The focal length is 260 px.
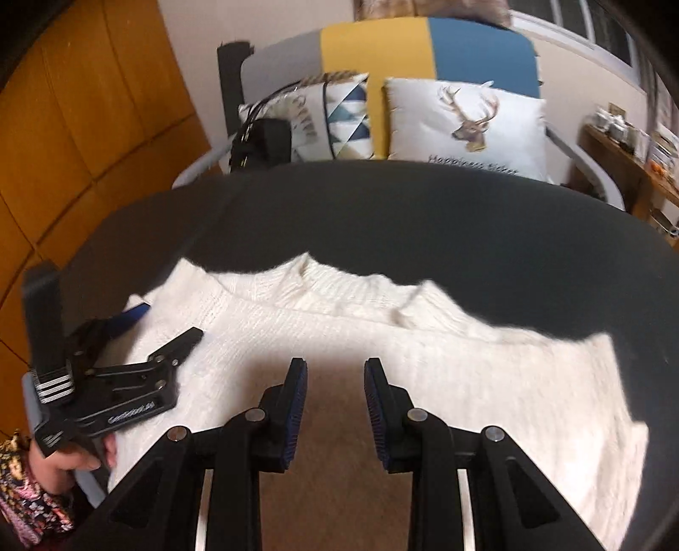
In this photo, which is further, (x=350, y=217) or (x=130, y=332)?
(x=350, y=217)

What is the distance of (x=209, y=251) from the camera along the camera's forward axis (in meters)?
0.303

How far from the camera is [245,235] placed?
30.6cm

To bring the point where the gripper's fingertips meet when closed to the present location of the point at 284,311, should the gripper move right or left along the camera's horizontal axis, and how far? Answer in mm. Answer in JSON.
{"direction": "left", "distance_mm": 36}

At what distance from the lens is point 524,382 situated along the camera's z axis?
0.366ft

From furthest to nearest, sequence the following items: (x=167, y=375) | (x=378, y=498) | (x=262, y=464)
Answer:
(x=167, y=375) > (x=378, y=498) > (x=262, y=464)

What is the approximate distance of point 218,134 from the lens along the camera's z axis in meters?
1.196

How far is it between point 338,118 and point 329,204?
56.1cm

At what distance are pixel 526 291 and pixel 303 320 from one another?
0.605ft

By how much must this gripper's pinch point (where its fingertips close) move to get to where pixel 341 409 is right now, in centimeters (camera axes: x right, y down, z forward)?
(0.3, 2.2, -0.6)

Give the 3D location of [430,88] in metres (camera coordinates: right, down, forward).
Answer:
(0.281, -0.601, 0.537)

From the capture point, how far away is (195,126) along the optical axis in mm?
1123

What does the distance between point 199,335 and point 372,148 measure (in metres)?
0.803

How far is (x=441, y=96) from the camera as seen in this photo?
0.532 metres

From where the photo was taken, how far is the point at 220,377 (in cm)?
14.2

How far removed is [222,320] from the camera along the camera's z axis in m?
0.179

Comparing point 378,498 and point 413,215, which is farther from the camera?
point 413,215

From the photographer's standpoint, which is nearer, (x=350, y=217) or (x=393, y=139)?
(x=350, y=217)

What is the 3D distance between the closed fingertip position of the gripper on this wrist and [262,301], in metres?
0.090

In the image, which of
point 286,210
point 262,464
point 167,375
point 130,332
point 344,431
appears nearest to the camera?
point 262,464

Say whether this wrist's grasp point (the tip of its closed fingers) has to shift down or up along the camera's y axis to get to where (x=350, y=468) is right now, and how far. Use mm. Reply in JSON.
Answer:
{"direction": "down", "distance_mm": 43}

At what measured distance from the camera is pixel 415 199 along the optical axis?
0.926ft

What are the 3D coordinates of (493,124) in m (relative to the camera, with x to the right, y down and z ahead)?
(0.451, -0.483, 0.509)

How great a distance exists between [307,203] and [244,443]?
306mm

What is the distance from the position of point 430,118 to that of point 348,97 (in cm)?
25.4

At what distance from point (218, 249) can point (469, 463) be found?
32.4cm

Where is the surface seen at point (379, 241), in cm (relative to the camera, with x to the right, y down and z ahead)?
(4.4, -5.2, 24.6)
